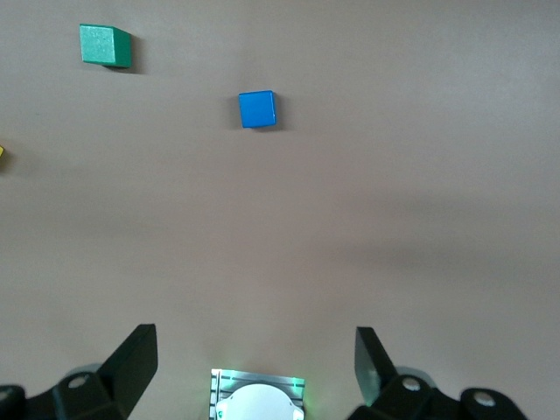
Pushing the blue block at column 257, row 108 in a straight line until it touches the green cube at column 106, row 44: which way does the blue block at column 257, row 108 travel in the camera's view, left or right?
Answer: left
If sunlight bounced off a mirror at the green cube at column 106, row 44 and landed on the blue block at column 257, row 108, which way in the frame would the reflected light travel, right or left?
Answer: right
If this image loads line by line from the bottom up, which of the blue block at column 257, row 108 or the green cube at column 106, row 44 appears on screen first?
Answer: the blue block
